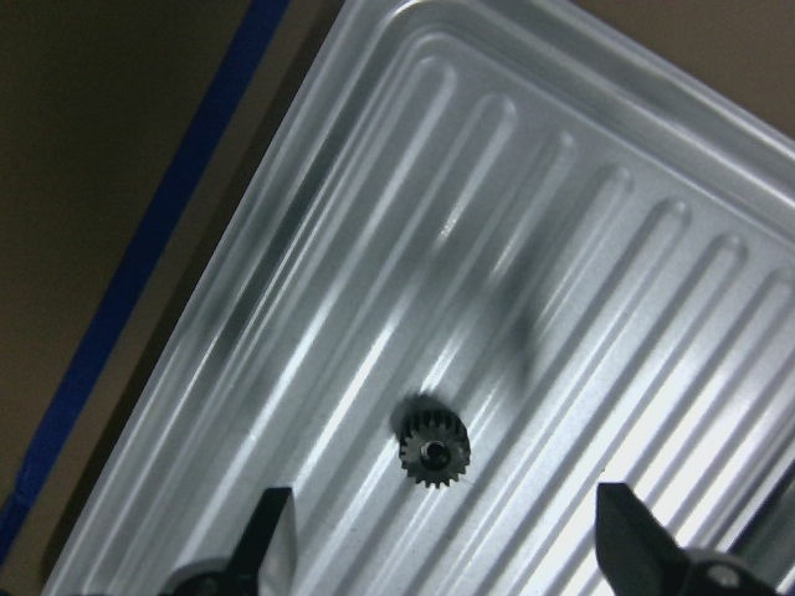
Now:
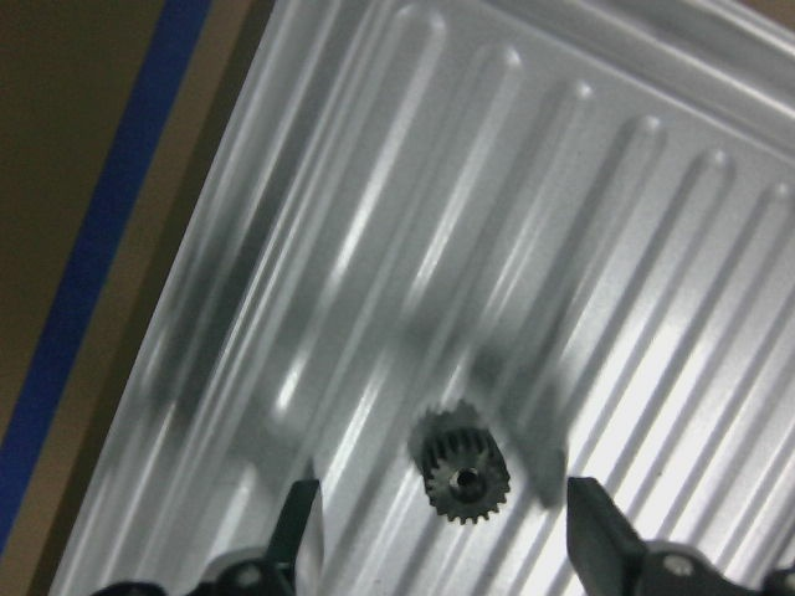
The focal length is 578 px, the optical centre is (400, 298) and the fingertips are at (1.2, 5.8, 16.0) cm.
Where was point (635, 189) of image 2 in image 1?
[603, 225]
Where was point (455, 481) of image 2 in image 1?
[425, 450]
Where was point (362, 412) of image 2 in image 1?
[355, 385]
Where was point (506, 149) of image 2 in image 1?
[496, 181]
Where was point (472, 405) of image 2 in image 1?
[447, 391]
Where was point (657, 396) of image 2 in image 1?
[607, 403]
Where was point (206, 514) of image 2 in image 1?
[219, 454]
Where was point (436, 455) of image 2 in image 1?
[411, 426]
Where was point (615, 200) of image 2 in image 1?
[585, 233]
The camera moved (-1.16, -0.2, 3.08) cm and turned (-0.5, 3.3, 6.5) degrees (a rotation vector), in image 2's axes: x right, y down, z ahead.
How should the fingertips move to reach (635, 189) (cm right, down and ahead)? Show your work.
In image 1: (603, 225)
Lens distortion: small
Corrected for the turn = (603, 225) rotated by (0.5, -3.3, -6.5) degrees = (557, 201)
Parallax in x = 557 - 635 = -78 px
Pixels from centre = 557 - 400 = 157 px
Depth = (focal length * move right - pixels from centre * move ahead) / parallax = (578 * (-1.16) - 157 * 3.08) / (-78) = (-670.48 - 483.56) / (-78) = -1154.04 / (-78) = 14.8 cm
Right of the camera = (x - centre x) * depth / focal length = (635 - 400) * 14.8 / 578 = 6.0 cm
Down from the camera = (y - centre y) * depth / focal length = (189 - 298) * 14.8 / 578 = -2.8 cm
From the fingertips = (right, down, depth) - fingertips = (6.0, -2.8, 14.8) - (1.2, 5.8, 16.0) = (4.8, -8.6, -1.2) cm
Between the fingers? no
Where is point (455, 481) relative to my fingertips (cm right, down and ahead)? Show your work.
In image 1: (425, 450)
Lens distortion: small
Corrected for the turn = (425, 450) rotated by (0.5, -3.3, -6.5) degrees = (408, 442)
Parallax in x = 408 - 455 = -47 px
Pixels from centre = 408 - 400 = 8 px
Depth = (focal length * move right - pixels from centre * move ahead) / parallax = (578 * (-1.16) - 8 * 3.08) / (-47) = (-670.48 - 24.64) / (-47) = -695.12 / (-47) = 14.8 cm
Right of the camera = (x - centre x) * depth / focal length = (455 - 400) * 14.8 / 578 = 1.4 cm
Down from the camera = (y - centre y) * depth / focal length = (481 - 298) * 14.8 / 578 = 4.7 cm
From the fingertips = (right, down, depth) - fingertips = (1.4, 4.7, 14.8) - (1.2, 5.8, 16.0) = (0.2, -1.1, -1.2) cm
Between the fingers? maybe
